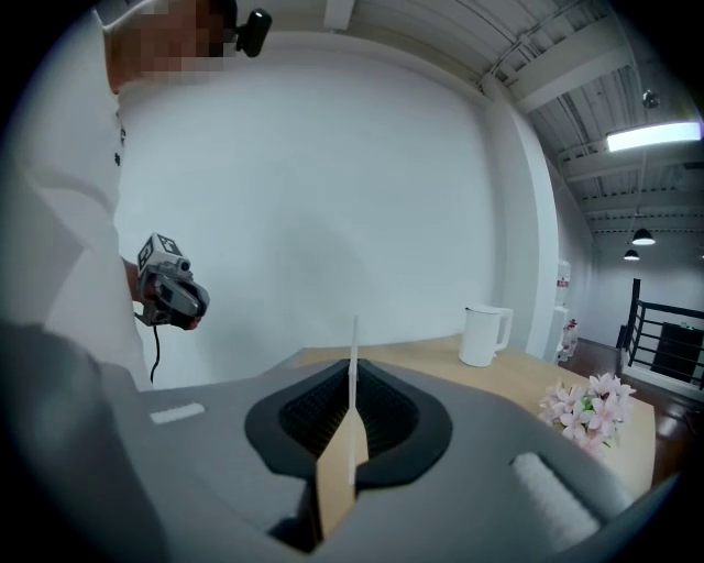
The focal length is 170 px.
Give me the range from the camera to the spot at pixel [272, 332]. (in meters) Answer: 0.650 meters
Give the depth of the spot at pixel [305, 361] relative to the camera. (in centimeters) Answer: 58.7 centimeters
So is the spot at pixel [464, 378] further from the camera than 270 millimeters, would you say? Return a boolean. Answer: true
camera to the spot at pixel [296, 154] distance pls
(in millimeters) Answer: 609 millimeters
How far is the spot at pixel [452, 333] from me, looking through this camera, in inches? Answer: 33.0 inches
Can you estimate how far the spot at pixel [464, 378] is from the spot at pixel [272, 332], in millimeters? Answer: 762 millimeters
